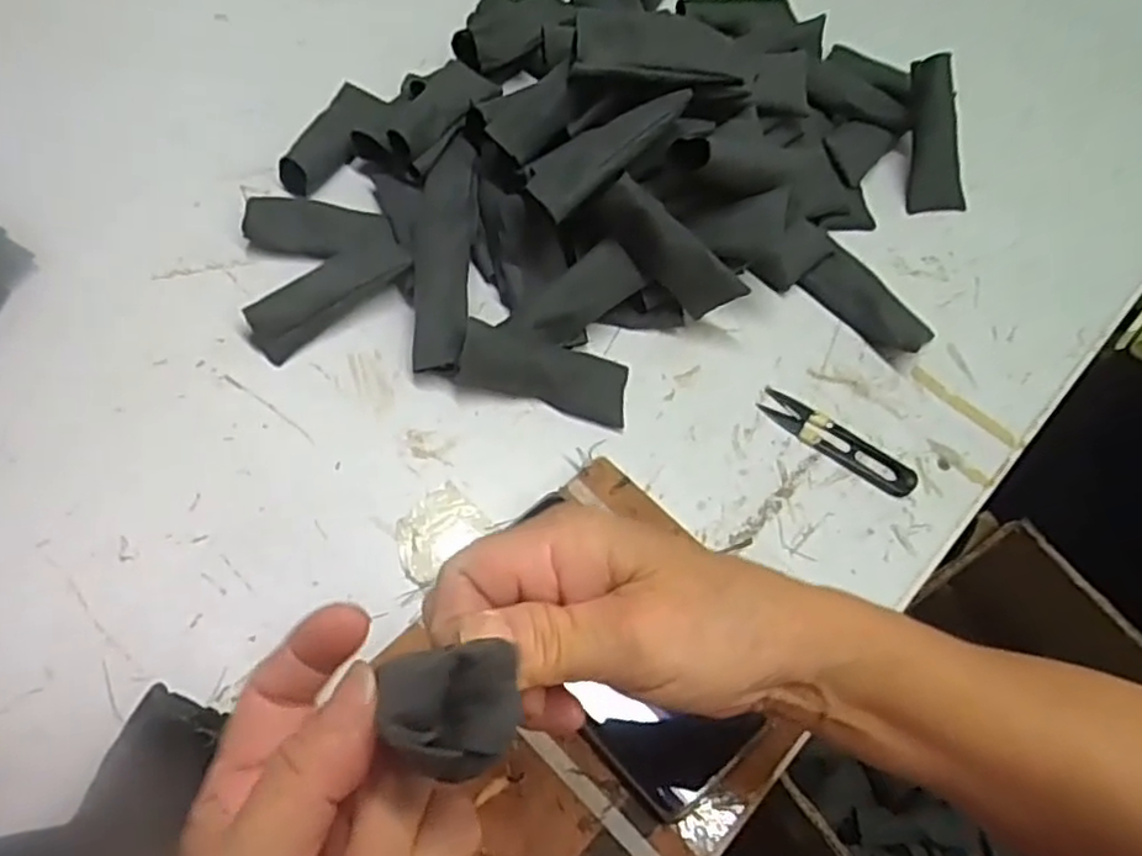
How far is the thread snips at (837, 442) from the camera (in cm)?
48.1
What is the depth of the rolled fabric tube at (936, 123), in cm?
56.3
